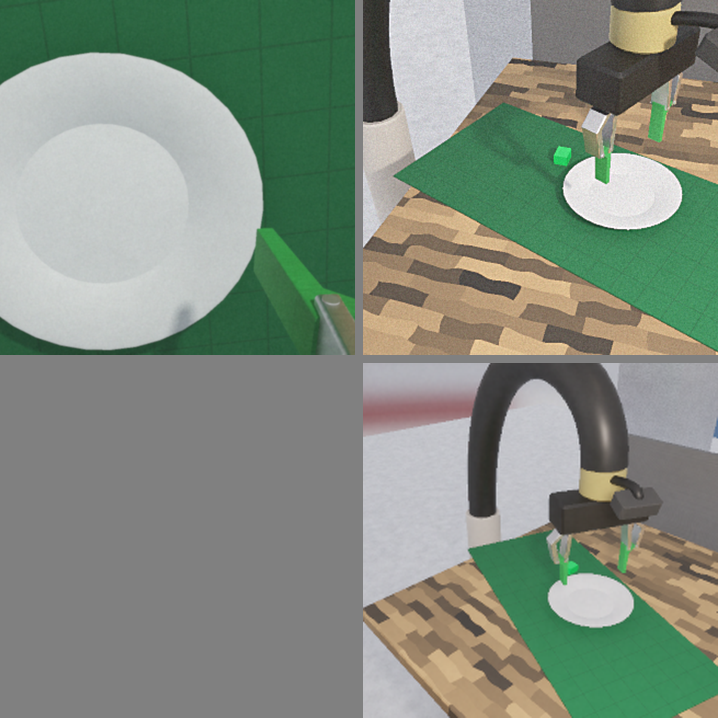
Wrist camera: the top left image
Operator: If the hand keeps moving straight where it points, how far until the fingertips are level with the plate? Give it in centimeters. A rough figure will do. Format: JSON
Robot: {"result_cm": 7}
